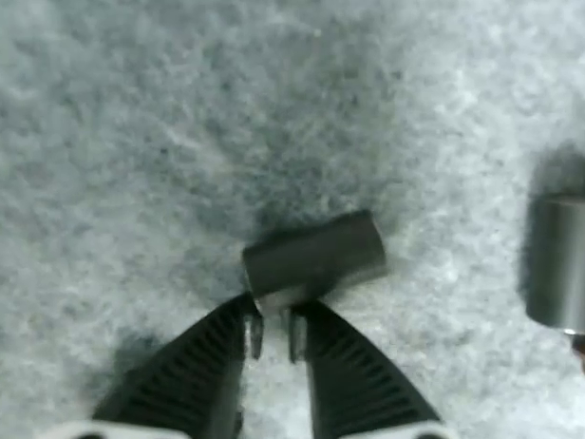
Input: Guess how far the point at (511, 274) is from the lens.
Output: It's 0.129 m away.
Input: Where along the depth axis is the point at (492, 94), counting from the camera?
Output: Maybe 0.115 m.
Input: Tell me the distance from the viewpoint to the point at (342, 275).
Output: Approximately 0.117 m.
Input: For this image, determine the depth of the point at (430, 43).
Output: 0.111 m, roughly.
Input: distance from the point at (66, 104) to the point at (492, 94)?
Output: I'd say 0.115 m.
